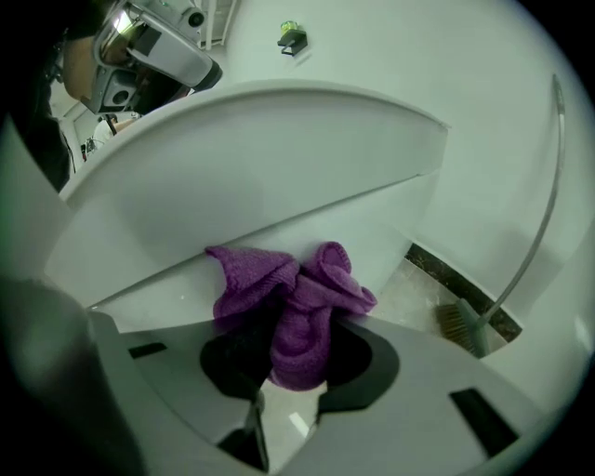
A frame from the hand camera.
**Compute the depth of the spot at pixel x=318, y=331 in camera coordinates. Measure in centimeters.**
~7.7 centimeters

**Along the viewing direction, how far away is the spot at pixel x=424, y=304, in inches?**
~15.7 inches

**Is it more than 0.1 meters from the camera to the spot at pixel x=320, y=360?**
No

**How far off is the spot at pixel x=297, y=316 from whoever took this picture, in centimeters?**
~8.6 centimeters

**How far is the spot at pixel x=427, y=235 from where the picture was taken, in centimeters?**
~44.3 centimeters

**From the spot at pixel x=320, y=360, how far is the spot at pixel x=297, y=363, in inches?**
~0.5 inches

